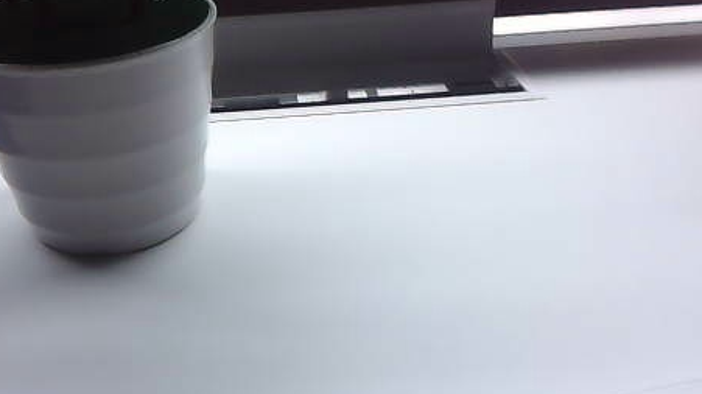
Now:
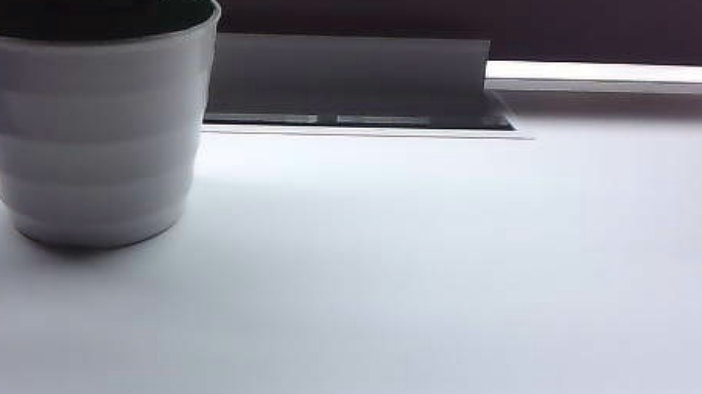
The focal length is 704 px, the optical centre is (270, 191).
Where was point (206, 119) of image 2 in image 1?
[215, 108]
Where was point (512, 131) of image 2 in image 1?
[522, 92]
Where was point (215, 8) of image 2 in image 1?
[211, 8]
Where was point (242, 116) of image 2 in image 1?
[251, 99]
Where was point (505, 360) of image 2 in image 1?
[522, 338]
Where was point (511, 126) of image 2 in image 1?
[521, 87]
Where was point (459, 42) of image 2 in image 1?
[463, 4]
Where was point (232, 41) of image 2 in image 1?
[234, 25]
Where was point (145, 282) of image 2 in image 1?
[167, 285]
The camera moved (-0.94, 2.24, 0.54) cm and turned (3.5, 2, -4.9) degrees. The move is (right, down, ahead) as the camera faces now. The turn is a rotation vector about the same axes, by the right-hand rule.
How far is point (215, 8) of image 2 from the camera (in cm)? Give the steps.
Same point in image 1: (211, 8)
Lens distortion: small
Corrected for the turn = (211, 8) rotated by (-3.5, -2, 4.9) degrees = (201, 47)
Parallax in y = 47 - 8 = 39 px
Pixels from centre = 47 - 191 = -144 px
Depth = (focal length · move down - pixels from centre · move ahead) / parallax = (704 · 2.24 - (-144) · 0.54) / 39 = (1576.96 - (-77.76)) / 39 = 1654.72 / 39 = 42.4 cm
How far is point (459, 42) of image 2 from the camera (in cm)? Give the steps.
Same point in image 1: (463, 4)
Lens distortion: small
Corrected for the turn = (463, 4) rotated by (-3.5, -2, 4.9) degrees = (448, 66)
Parallax in y = 66 - 42 = 24 px
Pixels from centre = 66 - 191 = -125 px
Depth = (focal length · move down - pixels from centre · move ahead) / parallax = (704 · 2.24 - (-125) · 0.54) / 24 = (1576.96 - (-67.5)) / 24 = 1644.46 / 24 = 68.5 cm
